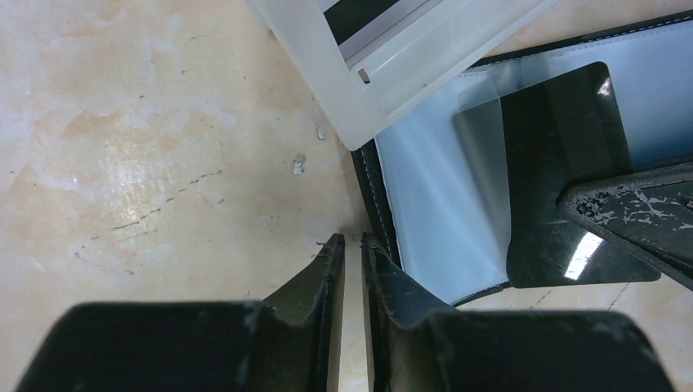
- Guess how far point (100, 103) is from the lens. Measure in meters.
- ~0.131 meters
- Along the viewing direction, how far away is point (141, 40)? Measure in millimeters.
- ~129 millimeters
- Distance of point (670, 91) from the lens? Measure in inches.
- ~5.9 inches
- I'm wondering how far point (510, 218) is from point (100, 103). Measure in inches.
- ~6.7 inches
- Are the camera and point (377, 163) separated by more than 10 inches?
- nope
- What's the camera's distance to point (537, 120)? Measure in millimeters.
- ~137 millimeters
